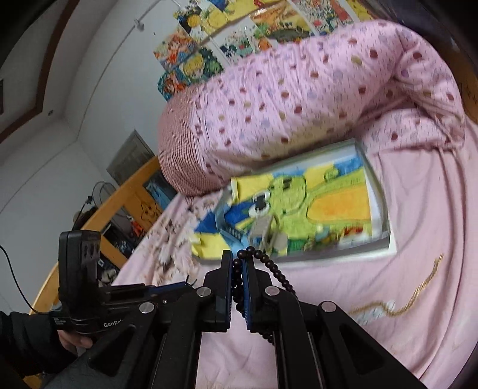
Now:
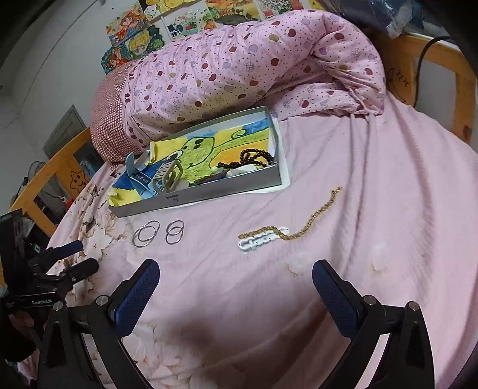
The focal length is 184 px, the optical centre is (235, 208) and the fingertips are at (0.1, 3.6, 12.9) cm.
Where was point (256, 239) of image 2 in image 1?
[365, 316]
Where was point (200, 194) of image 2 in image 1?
[304, 259]
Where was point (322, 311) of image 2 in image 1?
out of view
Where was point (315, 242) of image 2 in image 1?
[416, 320]
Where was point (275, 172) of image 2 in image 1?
[386, 239]
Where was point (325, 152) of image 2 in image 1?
[428, 208]
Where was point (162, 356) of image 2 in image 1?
out of view
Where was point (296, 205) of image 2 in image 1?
[405, 278]
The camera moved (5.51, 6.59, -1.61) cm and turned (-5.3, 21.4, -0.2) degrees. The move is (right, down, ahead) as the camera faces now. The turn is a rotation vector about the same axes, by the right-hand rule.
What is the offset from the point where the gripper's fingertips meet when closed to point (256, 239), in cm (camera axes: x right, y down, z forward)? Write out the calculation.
In image 1: (365, 316)
Lens distortion: too large to triangulate
Estimated depth ~ 19.8 cm
Right of the camera = (x - centre x) * depth / focal length = (256 - 235) * 19.8 / 184 = 2.3 cm
Down from the camera = (y - centre y) * depth / focal length = (239 - 208) * 19.8 / 184 = 3.3 cm
From the fingertips = (right, down, depth) - fingertips = (2.3, 3.3, 19.8) - (0.1, 3.6, 12.9) = (2.2, -0.3, 6.9) cm
Between the fingers? no
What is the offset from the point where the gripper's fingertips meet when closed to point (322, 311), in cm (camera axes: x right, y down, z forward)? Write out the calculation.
In image 1: out of view, so can't triangulate
Estimated depth ~ 11.6 cm
Right of the camera ~ 6.8 cm
Down from the camera ~ 8.1 cm
From the fingertips = (right, down, depth) - fingertips = (6.8, 8.1, 11.6) - (0.1, 3.6, 12.9) = (6.7, 4.5, -1.3) cm
Between the fingers? no
